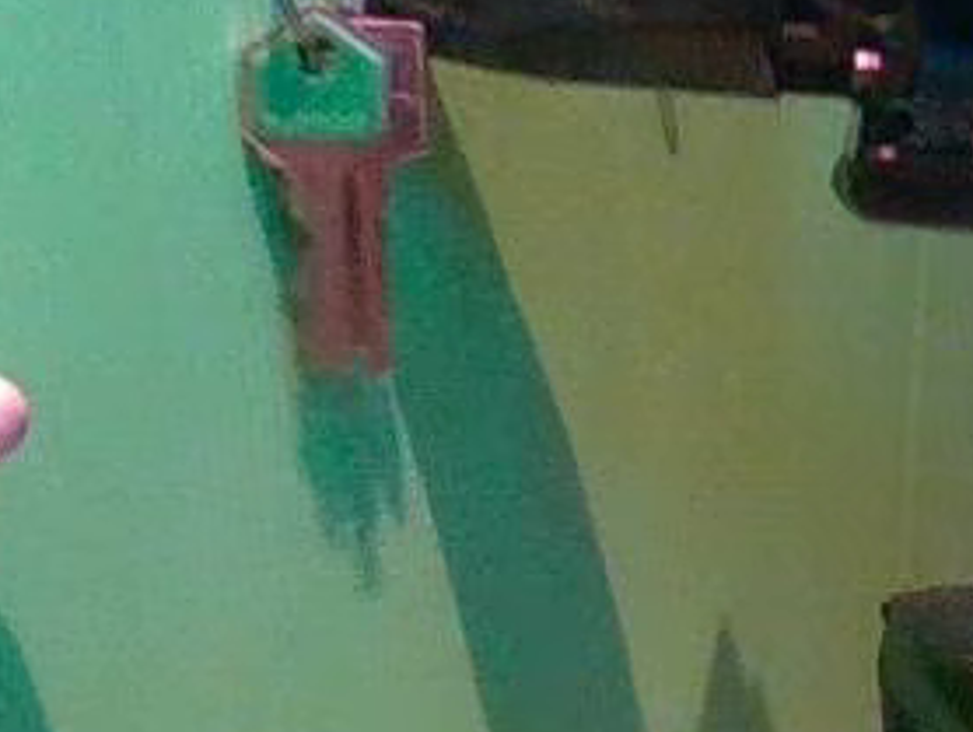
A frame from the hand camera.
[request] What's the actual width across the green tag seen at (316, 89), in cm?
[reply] 2.1 cm
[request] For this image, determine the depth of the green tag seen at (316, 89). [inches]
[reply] 7.6 in
